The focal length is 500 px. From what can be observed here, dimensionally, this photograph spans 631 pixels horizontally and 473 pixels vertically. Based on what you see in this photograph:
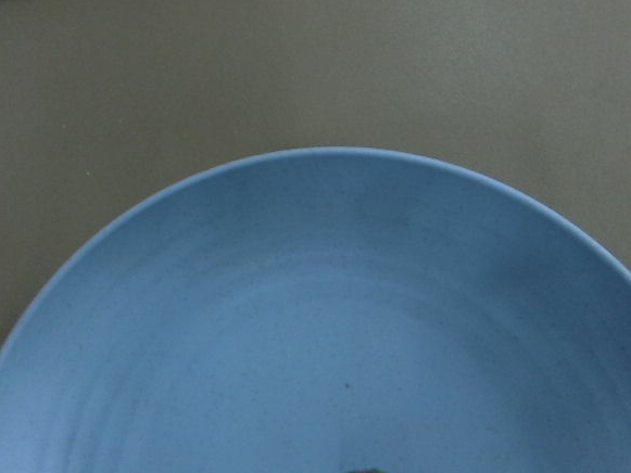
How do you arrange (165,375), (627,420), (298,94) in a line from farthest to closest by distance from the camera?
(298,94), (165,375), (627,420)

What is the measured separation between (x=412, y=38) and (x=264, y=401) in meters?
0.146

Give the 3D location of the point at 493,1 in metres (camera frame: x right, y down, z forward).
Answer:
(0.069, -0.091, 0.193)

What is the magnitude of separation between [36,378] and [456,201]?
14.4cm

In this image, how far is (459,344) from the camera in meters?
0.168

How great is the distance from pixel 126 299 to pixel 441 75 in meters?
0.140

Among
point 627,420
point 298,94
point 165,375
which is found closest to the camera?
point 627,420

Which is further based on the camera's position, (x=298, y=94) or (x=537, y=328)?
(x=298, y=94)

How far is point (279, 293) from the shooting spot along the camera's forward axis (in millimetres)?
177

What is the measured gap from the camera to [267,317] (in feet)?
0.580

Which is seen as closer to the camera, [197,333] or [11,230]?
[197,333]

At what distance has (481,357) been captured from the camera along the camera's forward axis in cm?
16.6

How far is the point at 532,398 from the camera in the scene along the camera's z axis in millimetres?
160

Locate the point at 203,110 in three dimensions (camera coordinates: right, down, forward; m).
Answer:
(-0.044, -0.050, 0.199)

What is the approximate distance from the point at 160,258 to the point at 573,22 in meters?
0.174

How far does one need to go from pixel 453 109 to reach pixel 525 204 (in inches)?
2.16

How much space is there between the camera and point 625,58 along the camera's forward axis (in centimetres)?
18.3

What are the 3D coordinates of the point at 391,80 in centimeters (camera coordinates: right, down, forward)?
(2.9, -6.0, 19.2)

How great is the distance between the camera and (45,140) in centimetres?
20.5

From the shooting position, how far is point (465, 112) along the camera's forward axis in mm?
186

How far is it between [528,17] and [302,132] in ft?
0.317

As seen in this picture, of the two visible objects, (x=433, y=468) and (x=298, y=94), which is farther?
(x=298, y=94)

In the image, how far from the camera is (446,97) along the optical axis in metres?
0.188
